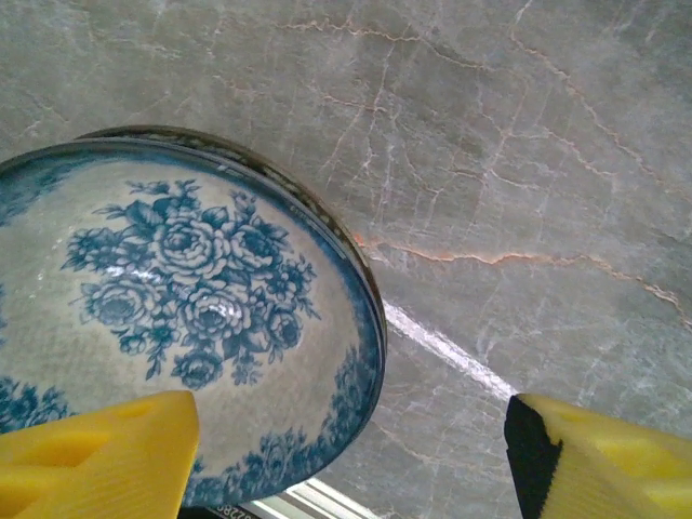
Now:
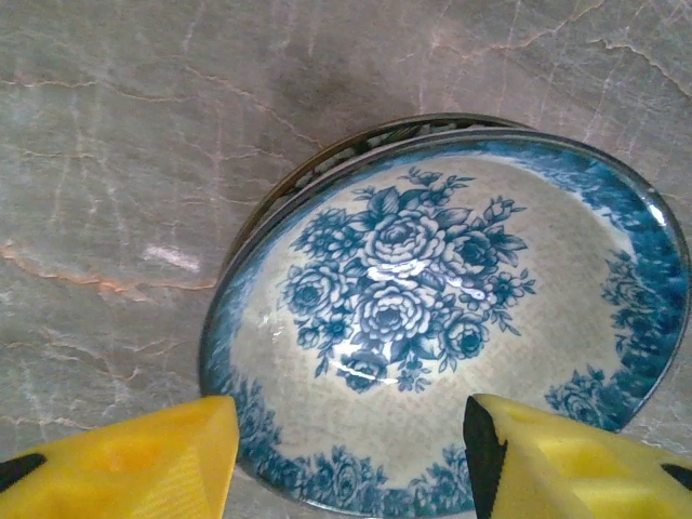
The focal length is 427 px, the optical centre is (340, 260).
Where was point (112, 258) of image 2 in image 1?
[367, 213]
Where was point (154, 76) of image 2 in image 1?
[475, 41]
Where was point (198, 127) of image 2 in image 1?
[499, 99]
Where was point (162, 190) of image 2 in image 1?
[440, 156]
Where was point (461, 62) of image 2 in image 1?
out of view
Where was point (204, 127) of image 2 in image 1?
[506, 100]
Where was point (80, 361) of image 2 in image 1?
hidden
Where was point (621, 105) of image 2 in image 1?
out of view
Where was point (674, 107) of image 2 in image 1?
out of view
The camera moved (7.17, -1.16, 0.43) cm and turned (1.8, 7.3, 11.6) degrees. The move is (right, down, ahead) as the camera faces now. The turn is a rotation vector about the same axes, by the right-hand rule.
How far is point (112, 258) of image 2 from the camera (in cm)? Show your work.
In image 1: (367, 213)
Lens distortion: small
Corrected for the turn = (367, 213) rotated by (-1.8, -7.3, -11.6) degrees = (304, 227)
Disparity in x = 304 − 112 = 192 px
Pixels from centre = 304 − 340 = -36 px
Depth = (focal length × move right − pixels from centre × move ahead) / disparity = (427 × 7.17 − (-36) × 0.43) / 192 = (3061.59 − (-15.48)) / 192 = 3077.07 / 192 = 16.0 cm
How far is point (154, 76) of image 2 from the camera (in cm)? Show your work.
In image 1: (475, 41)
Lens distortion: small
Corrected for the turn = (475, 41) rotated by (-1.8, -7.3, -11.6) degrees = (373, 46)
Disparity in x = 373 − 154 = 219 px
Pixels from centre = 373 − 340 = 33 px
Depth = (focal length × move right − pixels from centre × move ahead) / disparity = (427 × 7.17 − 33 × 0.43) / 219 = (3061.59 − 14.19) / 219 = 3047.4 / 219 = 13.9 cm
